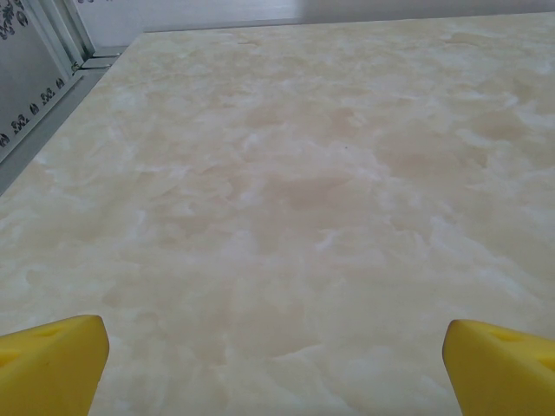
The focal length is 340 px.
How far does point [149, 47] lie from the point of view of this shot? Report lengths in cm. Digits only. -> 38.8
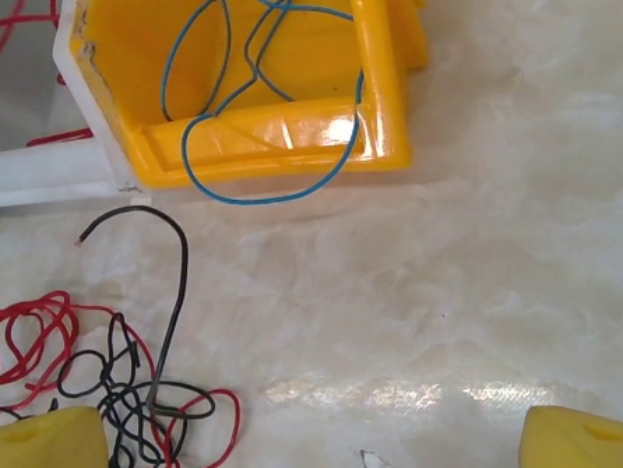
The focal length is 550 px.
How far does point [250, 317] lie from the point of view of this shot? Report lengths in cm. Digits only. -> 23.7
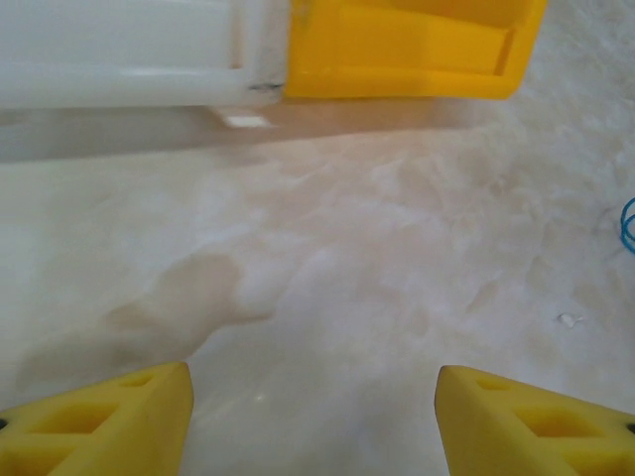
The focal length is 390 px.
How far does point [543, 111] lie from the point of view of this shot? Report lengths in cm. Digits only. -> 24.1
